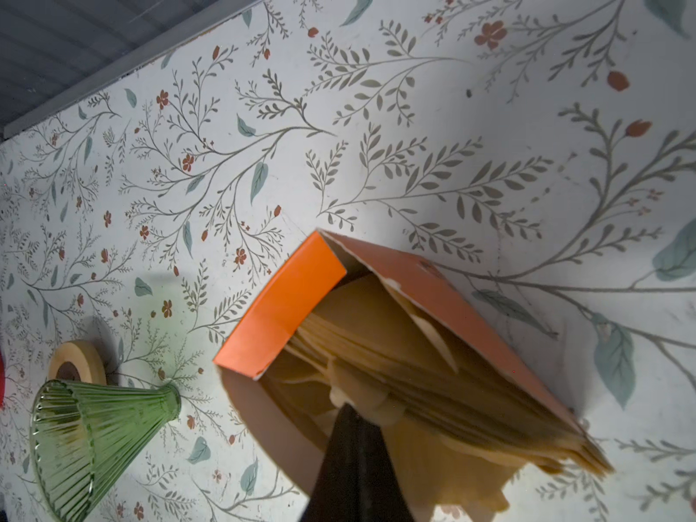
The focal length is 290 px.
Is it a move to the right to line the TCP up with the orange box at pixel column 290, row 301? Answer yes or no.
No

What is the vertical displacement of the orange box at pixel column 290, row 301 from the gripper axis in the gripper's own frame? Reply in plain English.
Around 3.8 cm up, I think.

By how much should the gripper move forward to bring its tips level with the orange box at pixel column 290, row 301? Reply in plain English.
0.8 cm along the approach axis.

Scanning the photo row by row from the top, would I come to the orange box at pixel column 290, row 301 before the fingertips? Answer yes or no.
Yes.

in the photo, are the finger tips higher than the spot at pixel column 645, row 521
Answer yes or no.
Yes.

